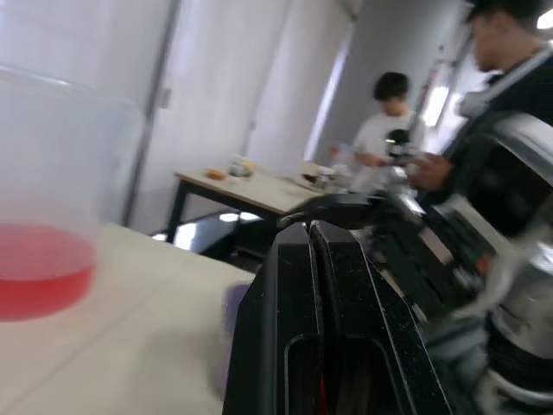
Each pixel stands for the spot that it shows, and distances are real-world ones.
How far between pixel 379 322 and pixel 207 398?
0.344m

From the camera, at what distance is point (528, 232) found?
0.154 meters

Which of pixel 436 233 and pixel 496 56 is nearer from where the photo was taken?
pixel 436 233

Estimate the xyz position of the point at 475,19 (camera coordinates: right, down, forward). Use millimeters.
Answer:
(552, -530, 939)

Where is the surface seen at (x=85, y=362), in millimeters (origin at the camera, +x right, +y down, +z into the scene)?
(-197, 158, 345)

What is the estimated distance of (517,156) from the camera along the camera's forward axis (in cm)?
15.3

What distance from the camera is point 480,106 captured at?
0.892 meters

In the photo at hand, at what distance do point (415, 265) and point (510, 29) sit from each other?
104.4cm

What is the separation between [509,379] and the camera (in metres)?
0.241

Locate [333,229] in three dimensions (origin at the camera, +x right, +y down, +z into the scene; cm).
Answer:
(1.3, 0.5, 8.4)

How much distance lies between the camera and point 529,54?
0.891 meters

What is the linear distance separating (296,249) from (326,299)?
0.015 metres

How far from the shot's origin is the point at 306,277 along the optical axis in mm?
68

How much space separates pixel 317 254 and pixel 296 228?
0.013 meters

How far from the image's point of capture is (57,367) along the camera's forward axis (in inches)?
12.98

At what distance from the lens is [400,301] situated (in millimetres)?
65

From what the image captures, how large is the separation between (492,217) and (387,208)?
4.9cm

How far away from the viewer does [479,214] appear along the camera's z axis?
16.5 centimetres
